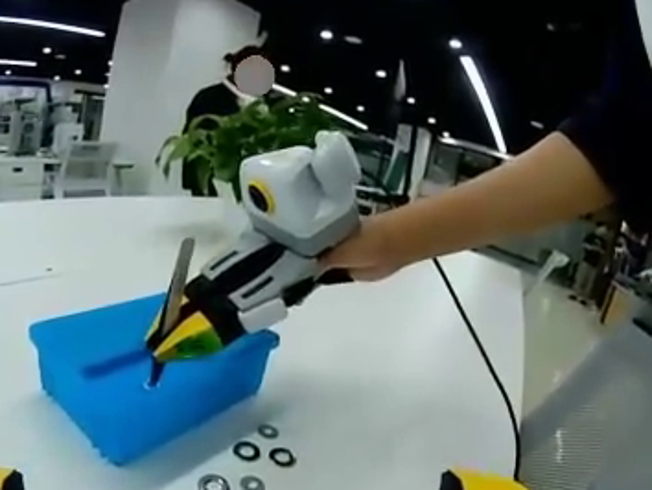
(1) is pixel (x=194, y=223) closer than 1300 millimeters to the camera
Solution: Yes
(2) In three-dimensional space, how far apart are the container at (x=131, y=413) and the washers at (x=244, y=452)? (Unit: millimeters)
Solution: 90 millimeters
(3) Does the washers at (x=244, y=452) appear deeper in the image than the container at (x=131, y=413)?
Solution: Yes
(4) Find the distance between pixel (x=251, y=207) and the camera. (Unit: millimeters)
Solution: 293 millimeters
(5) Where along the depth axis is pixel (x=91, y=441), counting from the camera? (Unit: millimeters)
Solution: 188 millimeters
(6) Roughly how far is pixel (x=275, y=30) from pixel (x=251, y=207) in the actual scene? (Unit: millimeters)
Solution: 4485 millimeters
